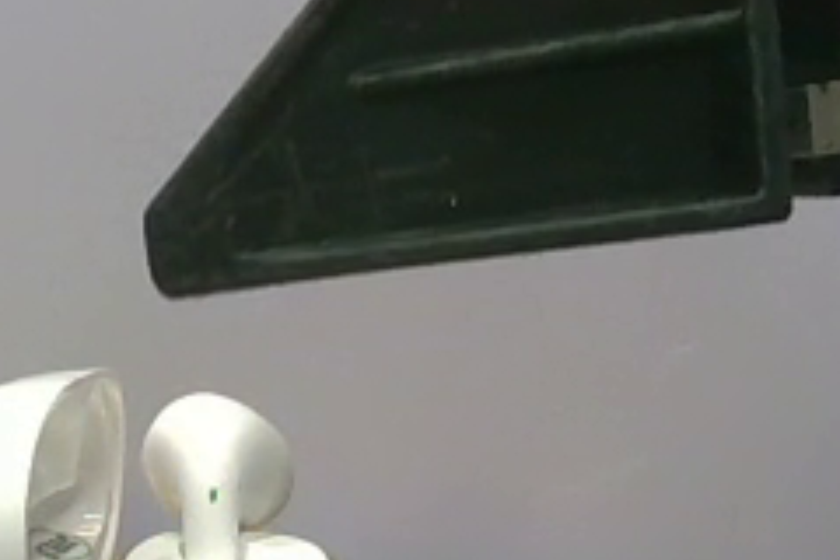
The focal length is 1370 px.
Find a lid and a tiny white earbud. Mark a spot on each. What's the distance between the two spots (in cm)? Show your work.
Lid: at (8, 502), depth ≈ 11.9 cm
Tiny white earbud: at (218, 460), depth ≈ 14.3 cm
Offset across the image ≈ 1.7 cm
Depth offset = 14.3 - 11.9 = 2.4 cm
Distance = √(offset across the image² + depth offset²) = √(1.7² + 2.4²) = 2.9 cm
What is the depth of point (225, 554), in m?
0.129
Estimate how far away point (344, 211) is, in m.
0.177
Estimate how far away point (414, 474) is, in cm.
78.2
